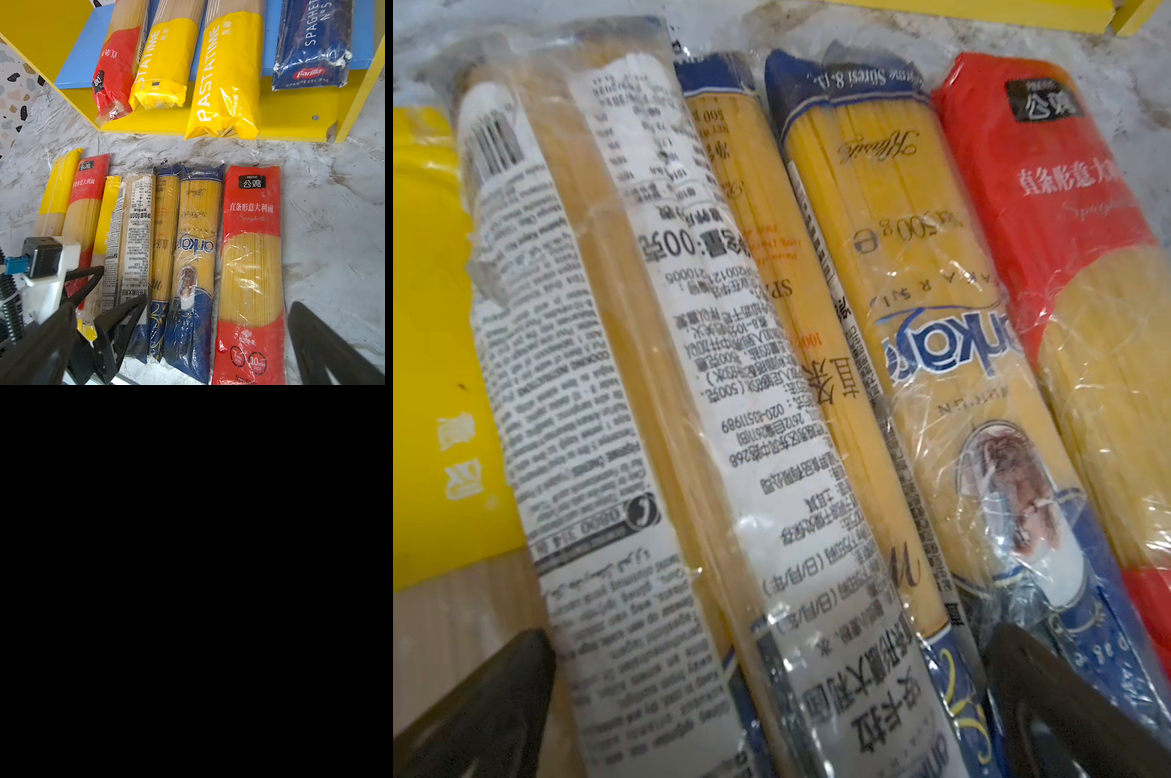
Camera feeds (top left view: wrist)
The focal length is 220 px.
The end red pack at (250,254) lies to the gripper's right.
